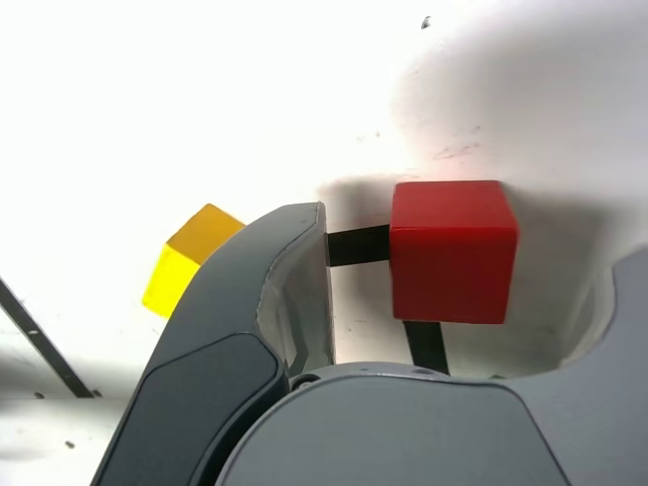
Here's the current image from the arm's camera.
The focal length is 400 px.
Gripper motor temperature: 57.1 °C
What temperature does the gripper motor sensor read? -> 57.1 °C
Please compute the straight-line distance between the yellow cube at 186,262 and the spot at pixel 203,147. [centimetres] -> 5.3 centimeters.
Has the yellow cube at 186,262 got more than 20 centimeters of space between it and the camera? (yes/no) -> No.
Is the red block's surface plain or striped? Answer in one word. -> Plain
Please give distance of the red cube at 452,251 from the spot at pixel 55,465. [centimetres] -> 45.2 centimeters.
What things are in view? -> A red cube, a yellow cube, black strips, a white surface and a grey gripper
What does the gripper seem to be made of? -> The gripper seems to be made of grey plastic.
